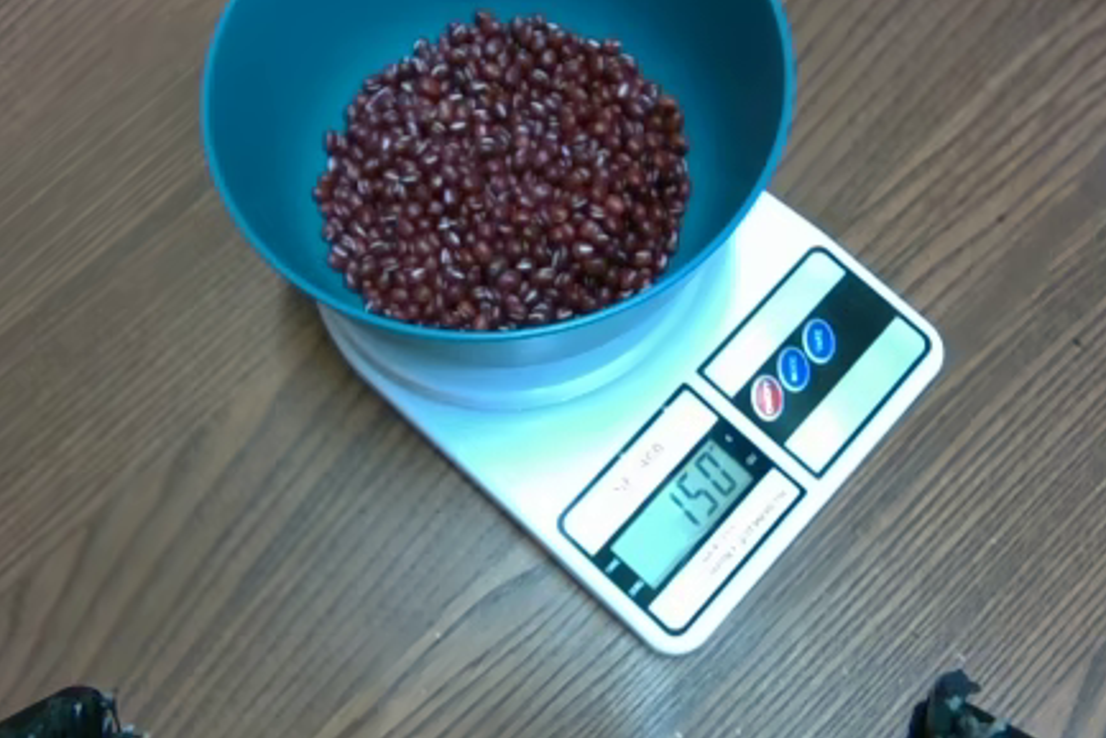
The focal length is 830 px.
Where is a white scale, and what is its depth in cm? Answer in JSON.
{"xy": [665, 471], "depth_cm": 28.0}
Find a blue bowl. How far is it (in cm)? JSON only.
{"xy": [307, 37], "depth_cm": 27.3}
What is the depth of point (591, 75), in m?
0.292
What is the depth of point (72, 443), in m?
0.317
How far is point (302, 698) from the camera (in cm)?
28.4
